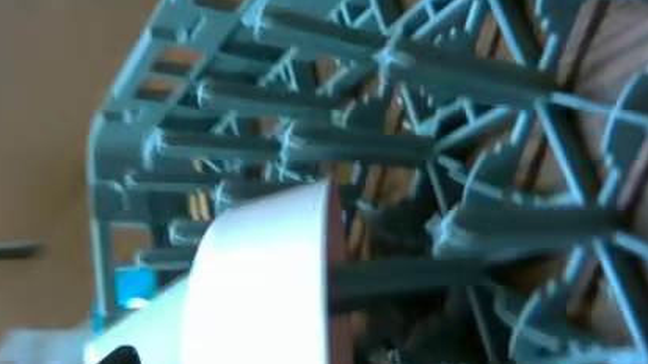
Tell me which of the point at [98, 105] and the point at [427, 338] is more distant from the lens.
the point at [98, 105]
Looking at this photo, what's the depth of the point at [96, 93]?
55.0 centimeters
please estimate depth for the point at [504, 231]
14.2 centimeters
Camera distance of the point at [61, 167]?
68.6 centimeters
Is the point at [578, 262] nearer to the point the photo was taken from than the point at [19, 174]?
yes
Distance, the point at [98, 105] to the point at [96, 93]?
2.9 centimeters
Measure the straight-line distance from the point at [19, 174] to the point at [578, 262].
71.9 centimeters
